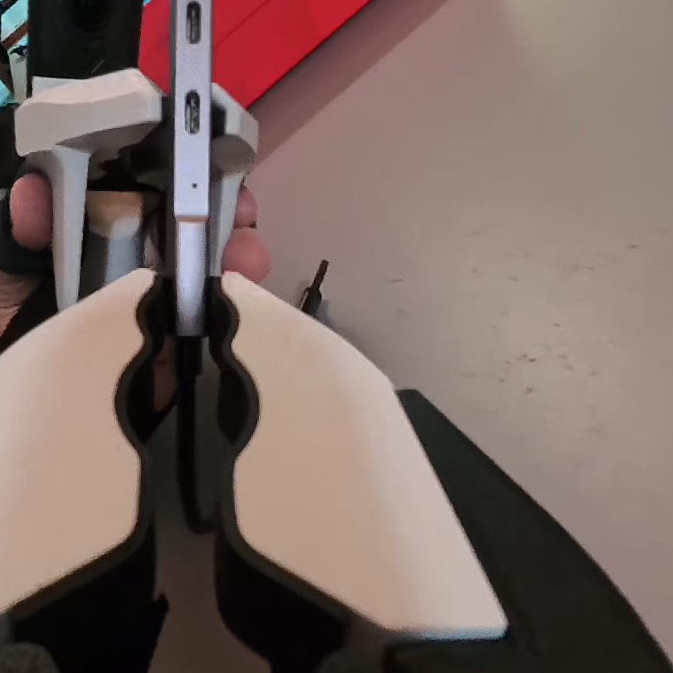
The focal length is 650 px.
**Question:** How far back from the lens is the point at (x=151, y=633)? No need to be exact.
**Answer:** From the lens, the point at (x=151, y=633) is about 21 centimeters away.

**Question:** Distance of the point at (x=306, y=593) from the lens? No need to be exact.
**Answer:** The camera's distance to the point at (x=306, y=593) comes out to 7 centimeters.

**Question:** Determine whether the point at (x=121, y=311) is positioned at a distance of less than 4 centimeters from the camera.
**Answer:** nope

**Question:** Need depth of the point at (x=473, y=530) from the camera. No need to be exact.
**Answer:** The depth of the point at (x=473, y=530) is 8 centimeters.

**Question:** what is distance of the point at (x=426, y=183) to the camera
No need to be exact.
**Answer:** The camera is separated from the point at (x=426, y=183) by 31 centimeters.

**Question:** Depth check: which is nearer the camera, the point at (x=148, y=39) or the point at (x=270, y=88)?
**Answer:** When the point at (x=148, y=39) and the point at (x=270, y=88) are compared by distance to the camera, the closer is the point at (x=148, y=39).

